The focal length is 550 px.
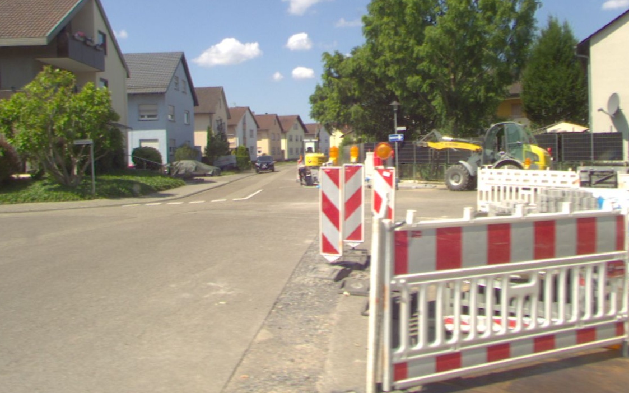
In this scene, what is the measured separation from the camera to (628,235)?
14.0ft

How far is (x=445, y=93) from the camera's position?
28068 mm

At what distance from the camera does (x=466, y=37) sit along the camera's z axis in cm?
2640

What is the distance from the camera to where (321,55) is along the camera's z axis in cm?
3342

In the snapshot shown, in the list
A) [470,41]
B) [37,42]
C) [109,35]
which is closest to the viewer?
[37,42]

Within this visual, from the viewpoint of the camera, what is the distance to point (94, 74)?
100 feet

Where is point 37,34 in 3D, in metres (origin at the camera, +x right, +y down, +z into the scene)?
(-12.85, -7.21, 24.83)

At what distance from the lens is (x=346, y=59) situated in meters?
37.3

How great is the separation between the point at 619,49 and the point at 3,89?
29.0m

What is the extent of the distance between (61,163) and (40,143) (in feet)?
6.49

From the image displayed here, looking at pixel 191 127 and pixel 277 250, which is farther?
pixel 191 127

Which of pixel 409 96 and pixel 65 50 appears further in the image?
pixel 409 96

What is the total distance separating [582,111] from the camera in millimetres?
36598

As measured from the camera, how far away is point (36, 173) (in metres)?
22.9

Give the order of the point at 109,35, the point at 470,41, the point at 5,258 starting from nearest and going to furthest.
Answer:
the point at 5,258, the point at 470,41, the point at 109,35

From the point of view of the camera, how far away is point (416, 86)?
91.3ft

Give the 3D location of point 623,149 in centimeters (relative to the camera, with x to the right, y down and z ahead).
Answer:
(1247, -184, 2237)

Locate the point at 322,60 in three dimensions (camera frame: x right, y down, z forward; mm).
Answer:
(466, -8029, 33364)

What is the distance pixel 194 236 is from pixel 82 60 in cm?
2157

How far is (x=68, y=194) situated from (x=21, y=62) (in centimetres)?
987

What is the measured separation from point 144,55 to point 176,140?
27.6 ft

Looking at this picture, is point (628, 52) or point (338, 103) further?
point (338, 103)

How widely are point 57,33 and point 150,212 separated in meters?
15.7
